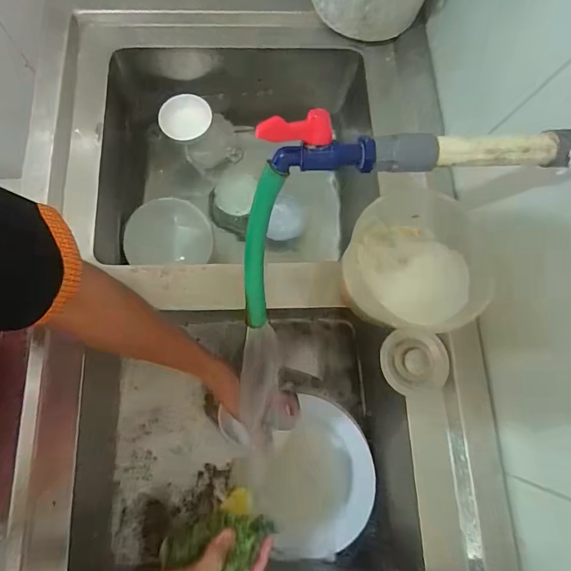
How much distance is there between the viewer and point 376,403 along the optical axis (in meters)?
0.708

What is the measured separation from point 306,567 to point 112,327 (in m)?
0.497

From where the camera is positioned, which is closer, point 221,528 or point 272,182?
point 272,182

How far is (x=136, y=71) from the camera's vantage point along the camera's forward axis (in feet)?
2.047

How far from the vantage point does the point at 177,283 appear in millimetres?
520

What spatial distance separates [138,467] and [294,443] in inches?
9.88

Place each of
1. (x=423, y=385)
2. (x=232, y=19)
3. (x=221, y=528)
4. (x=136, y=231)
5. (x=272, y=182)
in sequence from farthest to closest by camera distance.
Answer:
(x=136, y=231) → (x=232, y=19) → (x=423, y=385) → (x=221, y=528) → (x=272, y=182)

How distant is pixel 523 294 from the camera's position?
0.449 metres

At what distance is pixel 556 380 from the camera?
44.7 centimetres

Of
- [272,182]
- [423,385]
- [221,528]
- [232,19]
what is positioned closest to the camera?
[272,182]

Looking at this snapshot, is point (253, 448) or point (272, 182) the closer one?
point (272, 182)

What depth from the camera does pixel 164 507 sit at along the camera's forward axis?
25.24 inches

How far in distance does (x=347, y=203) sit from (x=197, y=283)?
1.116ft

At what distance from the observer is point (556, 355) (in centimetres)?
44.5

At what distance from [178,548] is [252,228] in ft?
0.992

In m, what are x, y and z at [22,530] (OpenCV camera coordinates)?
(-0.300, 0.275, 0.461)

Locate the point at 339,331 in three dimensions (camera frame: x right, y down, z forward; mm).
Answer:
(95, 79, 744)

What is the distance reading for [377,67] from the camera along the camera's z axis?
2.068 ft

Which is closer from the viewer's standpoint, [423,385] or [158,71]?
[423,385]

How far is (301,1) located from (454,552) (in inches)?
30.89

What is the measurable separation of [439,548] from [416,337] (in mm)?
243

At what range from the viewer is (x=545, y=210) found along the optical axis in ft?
1.370

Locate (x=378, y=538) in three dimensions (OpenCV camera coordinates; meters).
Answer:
(0.134, 0.368, 0.641)
